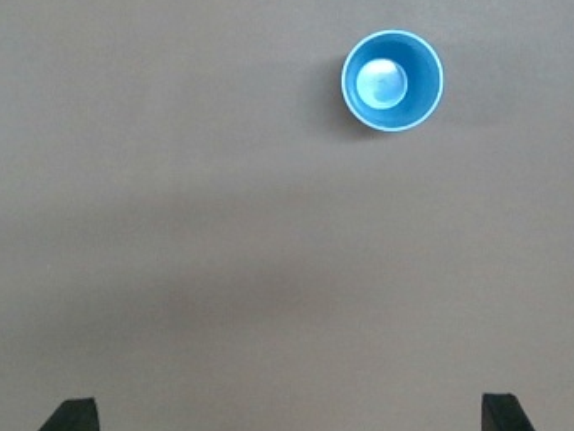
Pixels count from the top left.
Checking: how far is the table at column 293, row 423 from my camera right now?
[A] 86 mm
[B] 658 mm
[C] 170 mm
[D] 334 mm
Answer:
[B] 658 mm
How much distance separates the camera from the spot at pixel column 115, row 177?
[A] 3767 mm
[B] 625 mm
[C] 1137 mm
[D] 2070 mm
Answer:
[B] 625 mm
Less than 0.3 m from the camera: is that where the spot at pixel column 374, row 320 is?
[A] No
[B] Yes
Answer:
[A] No
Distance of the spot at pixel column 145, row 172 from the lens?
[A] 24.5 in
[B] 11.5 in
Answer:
[A] 24.5 in
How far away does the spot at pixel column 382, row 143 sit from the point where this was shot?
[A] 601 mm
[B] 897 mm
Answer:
[A] 601 mm
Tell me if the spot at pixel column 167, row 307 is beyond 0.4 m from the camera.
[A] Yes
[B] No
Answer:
[A] Yes
